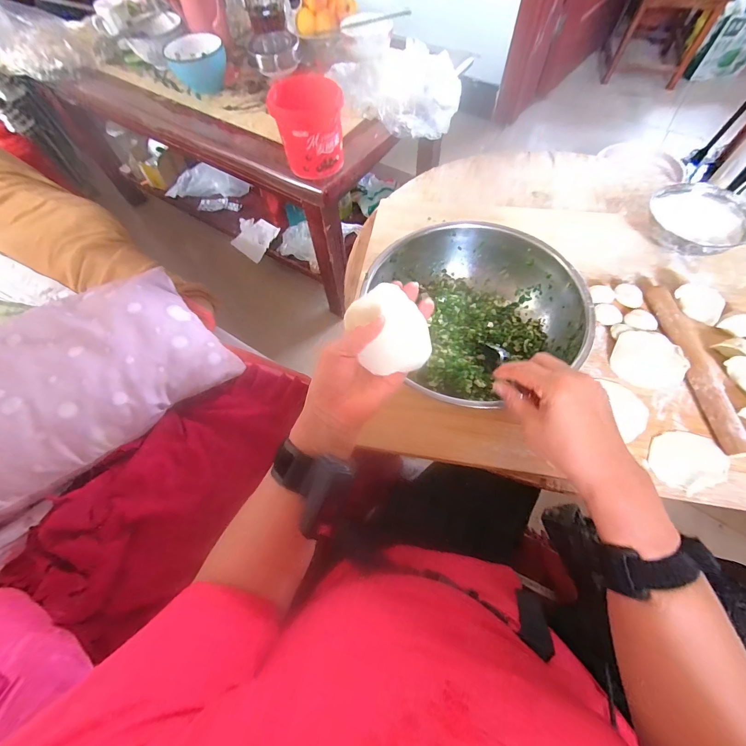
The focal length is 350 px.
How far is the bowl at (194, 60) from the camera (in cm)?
88.4
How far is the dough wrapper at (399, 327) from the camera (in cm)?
34.0
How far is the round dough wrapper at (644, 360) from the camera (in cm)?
47.5
